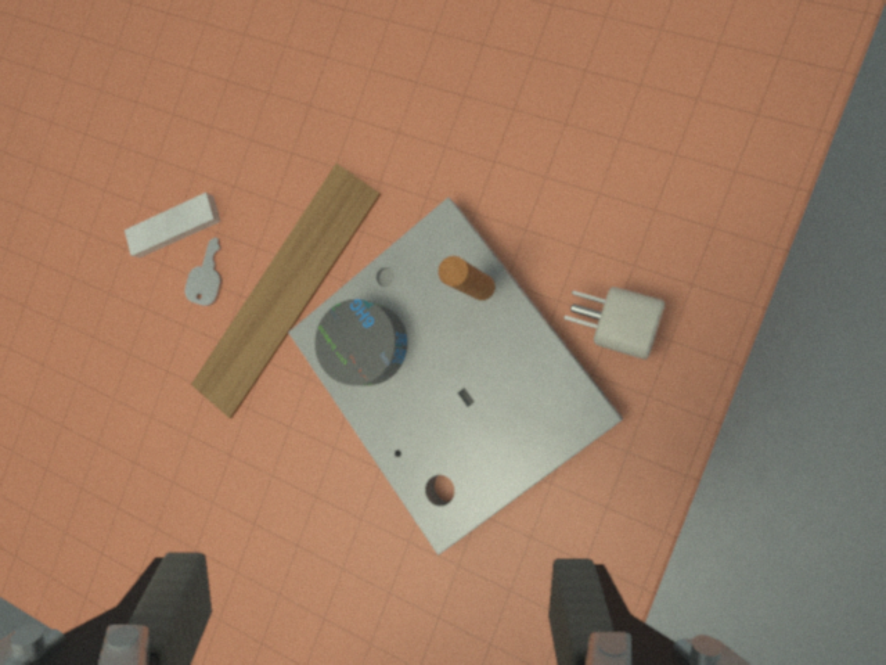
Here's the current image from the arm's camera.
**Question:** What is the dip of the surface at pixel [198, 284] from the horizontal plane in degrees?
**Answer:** 0

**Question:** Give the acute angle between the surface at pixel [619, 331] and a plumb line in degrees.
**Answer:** 89

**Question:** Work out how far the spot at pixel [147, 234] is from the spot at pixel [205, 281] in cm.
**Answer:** 4.9

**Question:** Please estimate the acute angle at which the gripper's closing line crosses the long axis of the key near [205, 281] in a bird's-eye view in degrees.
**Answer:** 74

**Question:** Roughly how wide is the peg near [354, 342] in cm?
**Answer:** 4.4

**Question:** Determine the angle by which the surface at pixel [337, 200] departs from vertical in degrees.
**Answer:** 90

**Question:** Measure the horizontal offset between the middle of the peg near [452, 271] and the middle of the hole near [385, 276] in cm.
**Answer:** 5.4

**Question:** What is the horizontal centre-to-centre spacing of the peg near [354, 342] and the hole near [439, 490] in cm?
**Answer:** 8.5

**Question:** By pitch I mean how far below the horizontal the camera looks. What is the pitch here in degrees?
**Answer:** 73

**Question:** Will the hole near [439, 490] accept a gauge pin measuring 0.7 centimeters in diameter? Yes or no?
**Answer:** yes

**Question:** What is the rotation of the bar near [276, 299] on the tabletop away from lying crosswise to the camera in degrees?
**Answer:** 54

